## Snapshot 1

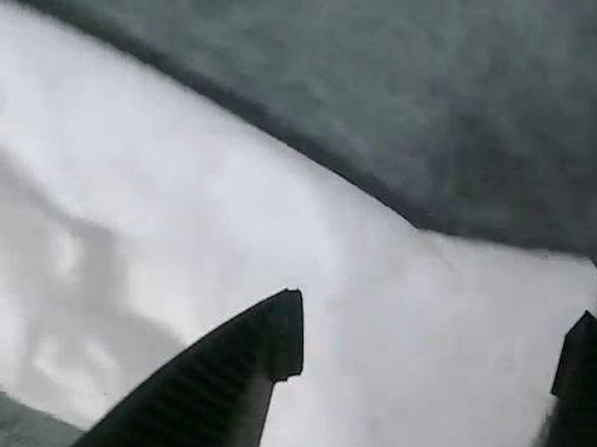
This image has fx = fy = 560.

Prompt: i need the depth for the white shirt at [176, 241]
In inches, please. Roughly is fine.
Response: 8

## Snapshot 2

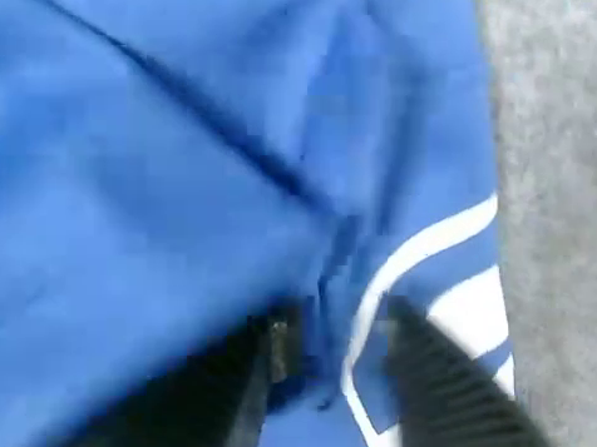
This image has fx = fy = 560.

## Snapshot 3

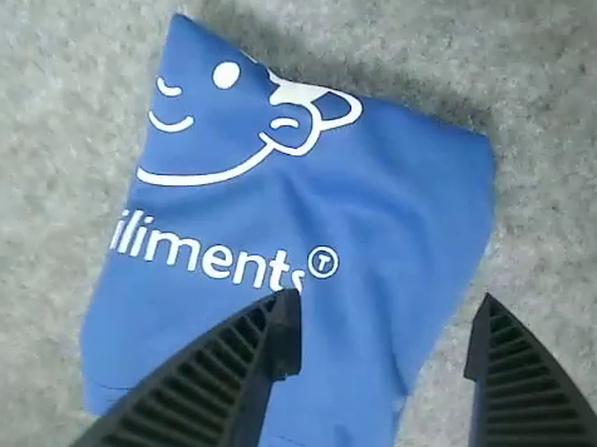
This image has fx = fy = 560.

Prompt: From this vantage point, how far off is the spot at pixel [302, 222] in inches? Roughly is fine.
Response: 9

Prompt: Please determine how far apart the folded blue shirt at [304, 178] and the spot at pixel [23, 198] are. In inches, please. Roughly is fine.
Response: 6

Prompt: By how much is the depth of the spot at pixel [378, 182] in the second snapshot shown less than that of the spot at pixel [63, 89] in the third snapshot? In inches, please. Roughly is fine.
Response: 6

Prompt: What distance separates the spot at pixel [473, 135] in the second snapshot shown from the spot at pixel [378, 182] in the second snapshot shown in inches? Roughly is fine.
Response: 1

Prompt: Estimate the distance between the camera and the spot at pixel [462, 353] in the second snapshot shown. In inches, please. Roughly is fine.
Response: 4

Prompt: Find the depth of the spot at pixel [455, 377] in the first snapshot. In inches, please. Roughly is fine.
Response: 8

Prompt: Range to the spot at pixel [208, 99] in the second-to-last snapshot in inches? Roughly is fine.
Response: 5

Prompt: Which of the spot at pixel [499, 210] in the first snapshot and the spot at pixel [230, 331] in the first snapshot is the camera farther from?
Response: spot at pixel [499, 210] in the first snapshot

